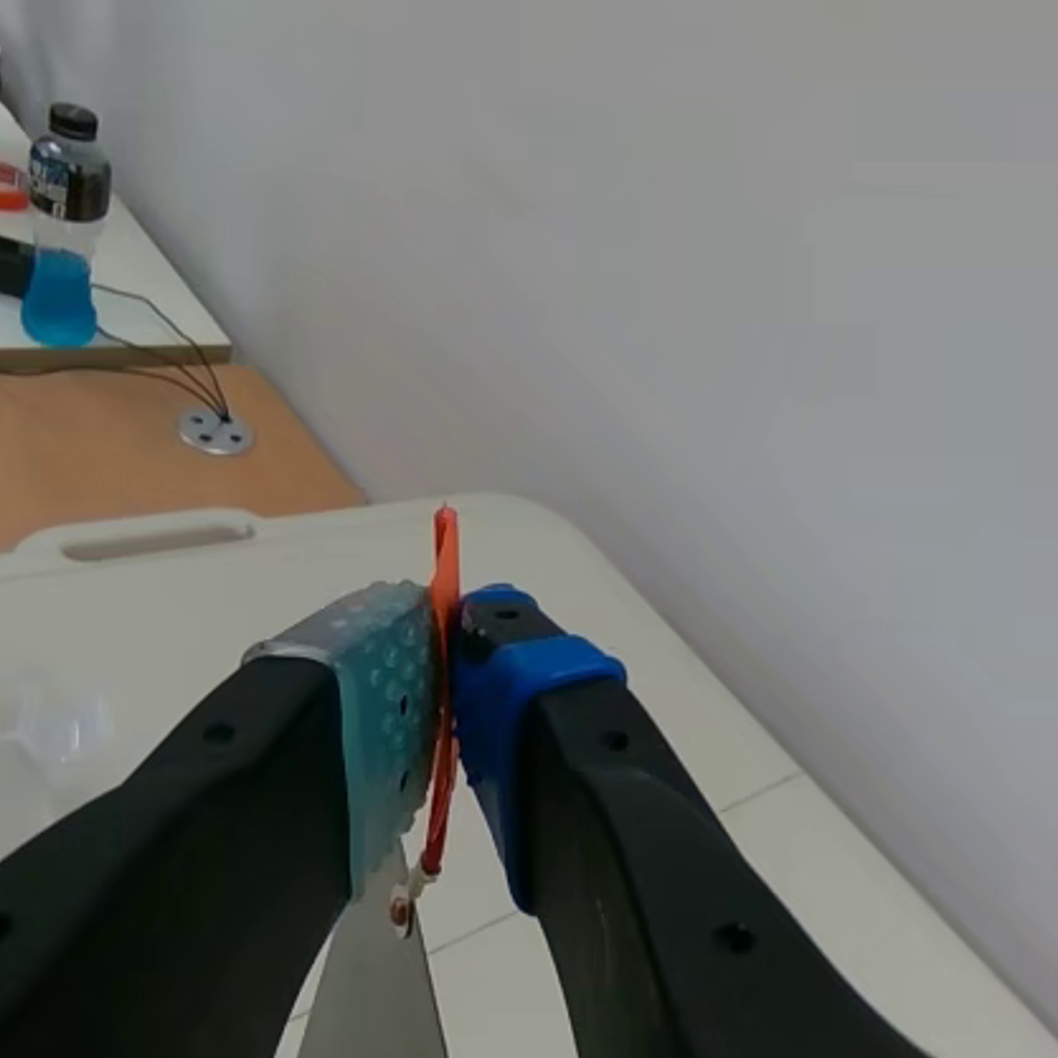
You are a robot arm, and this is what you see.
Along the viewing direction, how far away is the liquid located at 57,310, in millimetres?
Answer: Approximately 985 mm.
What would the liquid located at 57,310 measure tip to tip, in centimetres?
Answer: Approximately 9.3 cm.
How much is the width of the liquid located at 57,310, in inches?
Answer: Approximately 2.5 in.
